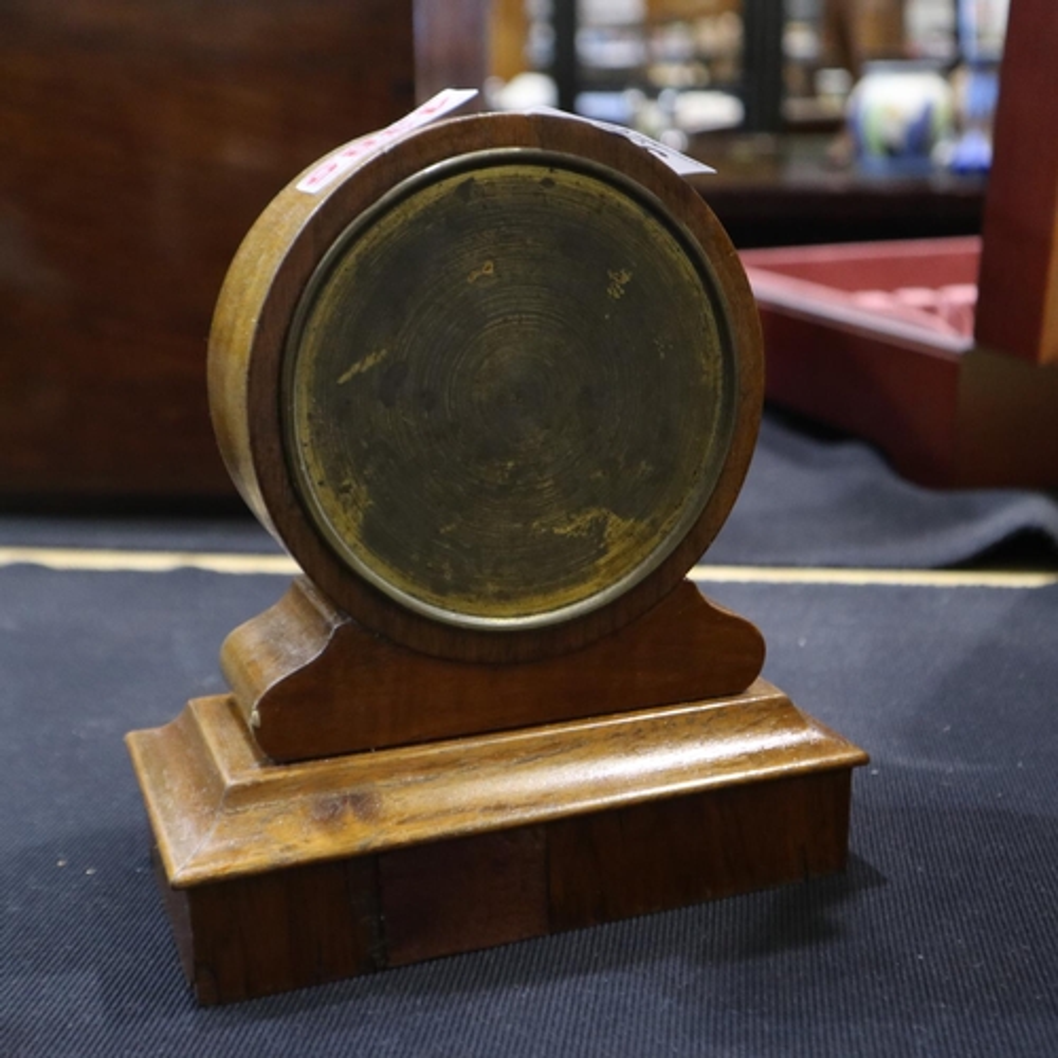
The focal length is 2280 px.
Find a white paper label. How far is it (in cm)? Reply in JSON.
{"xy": [637, 140], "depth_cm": 58.2}
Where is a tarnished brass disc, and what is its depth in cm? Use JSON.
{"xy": [506, 388], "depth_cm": 58.5}
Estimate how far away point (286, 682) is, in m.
0.576
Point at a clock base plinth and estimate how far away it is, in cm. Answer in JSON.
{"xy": [479, 832], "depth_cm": 57.5}
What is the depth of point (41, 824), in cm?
66.3
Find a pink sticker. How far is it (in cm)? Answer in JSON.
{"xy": [381, 138], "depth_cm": 57.3}
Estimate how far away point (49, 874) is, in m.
0.631
